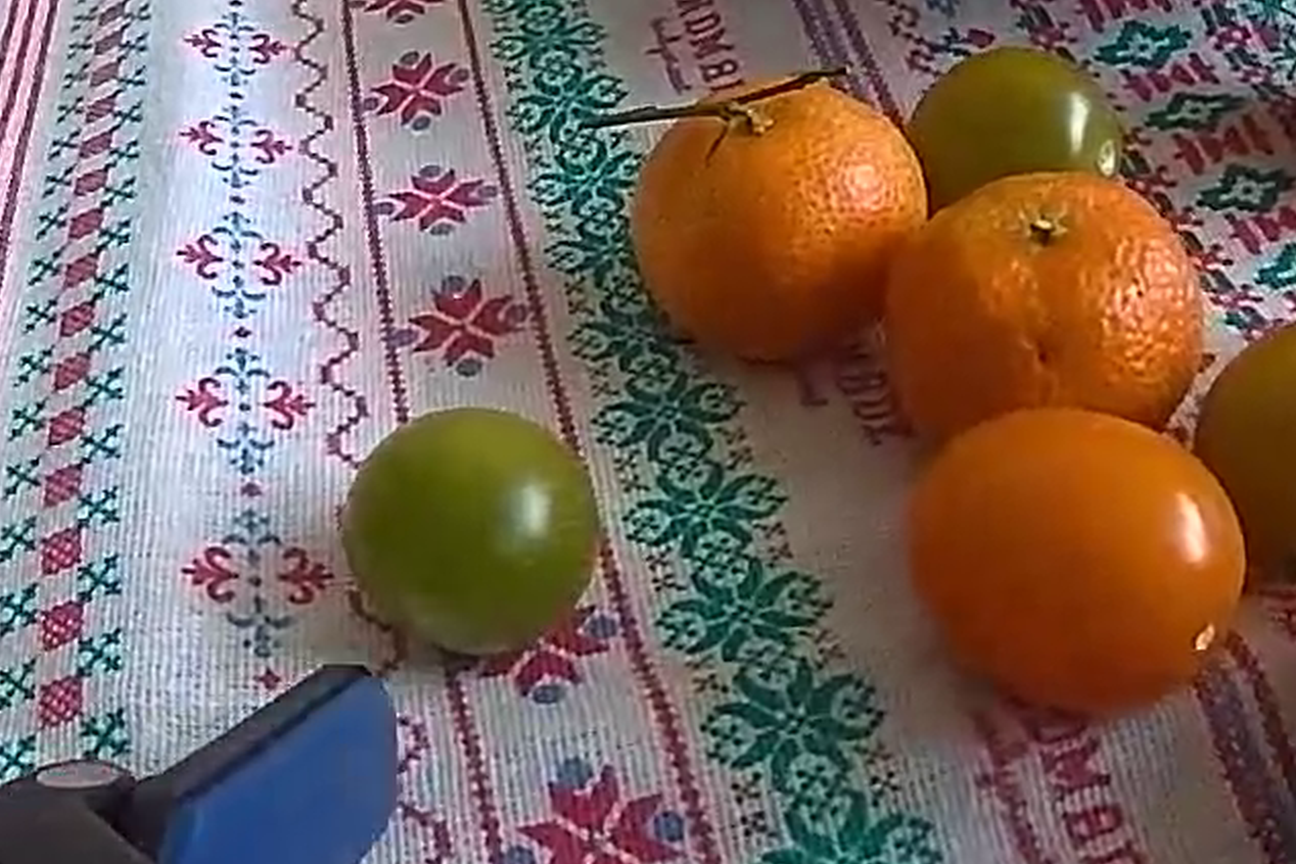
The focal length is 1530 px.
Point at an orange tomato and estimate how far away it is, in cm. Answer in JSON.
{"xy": [1076, 556], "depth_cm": 14.7}
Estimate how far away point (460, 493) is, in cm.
15.7
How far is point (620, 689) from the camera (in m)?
0.162
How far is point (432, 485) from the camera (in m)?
0.157
